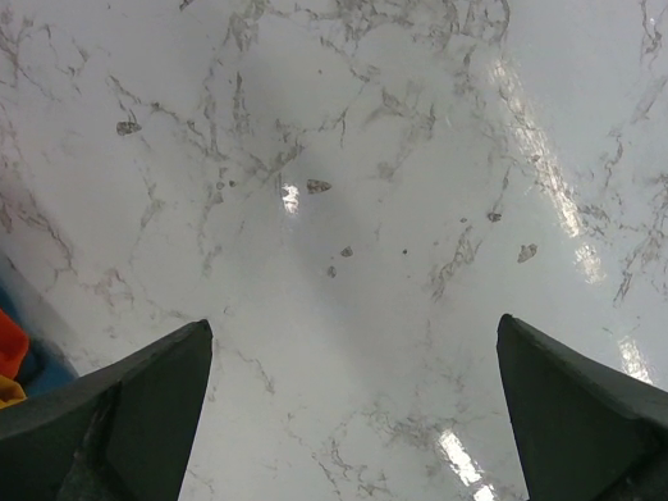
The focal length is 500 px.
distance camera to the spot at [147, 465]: 10.4 cm.
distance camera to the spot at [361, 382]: 25.7 cm.
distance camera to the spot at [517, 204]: 22.9 cm.
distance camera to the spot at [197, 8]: 20.7 cm.
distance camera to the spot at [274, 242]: 23.6 cm.
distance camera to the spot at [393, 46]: 21.0 cm.
